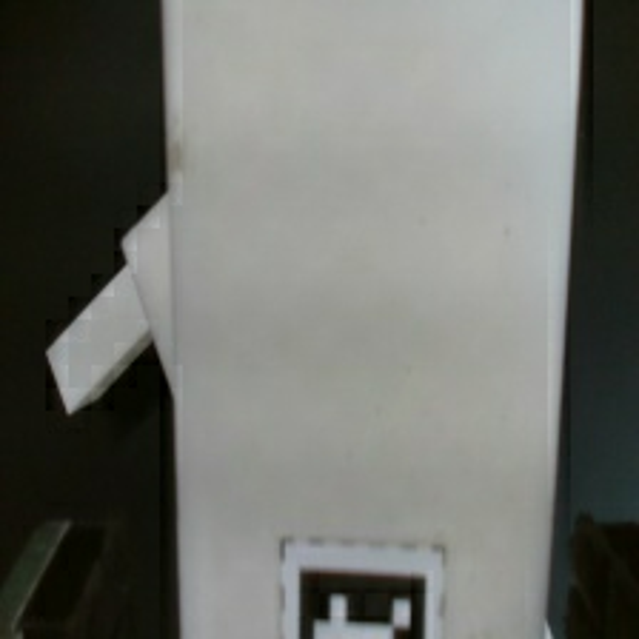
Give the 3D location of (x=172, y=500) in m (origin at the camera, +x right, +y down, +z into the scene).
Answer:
(-0.083, 0.057, 0.247)

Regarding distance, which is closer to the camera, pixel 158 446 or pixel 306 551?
pixel 306 551

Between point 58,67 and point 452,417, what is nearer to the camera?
point 452,417

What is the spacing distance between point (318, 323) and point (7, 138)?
248mm

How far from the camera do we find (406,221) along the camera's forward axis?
0.213 ft

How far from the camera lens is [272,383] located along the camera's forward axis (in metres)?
0.068

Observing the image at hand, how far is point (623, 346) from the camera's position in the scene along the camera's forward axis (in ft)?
0.796

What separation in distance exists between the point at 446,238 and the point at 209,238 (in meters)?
0.034

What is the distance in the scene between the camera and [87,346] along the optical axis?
217 millimetres

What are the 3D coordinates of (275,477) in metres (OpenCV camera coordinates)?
(-0.008, 0.014, 0.070)

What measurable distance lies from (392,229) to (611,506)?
0.241 m

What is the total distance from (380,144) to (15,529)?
268mm

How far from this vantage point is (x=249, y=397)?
2.70 inches

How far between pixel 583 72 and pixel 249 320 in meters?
0.237

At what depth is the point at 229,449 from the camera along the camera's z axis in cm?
6.9

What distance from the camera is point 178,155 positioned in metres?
0.065

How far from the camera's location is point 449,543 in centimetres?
7.0

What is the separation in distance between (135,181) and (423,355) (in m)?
0.214

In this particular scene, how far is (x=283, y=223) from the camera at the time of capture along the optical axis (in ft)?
0.215

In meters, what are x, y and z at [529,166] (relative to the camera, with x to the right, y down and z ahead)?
(0.029, -0.012, 0.064)
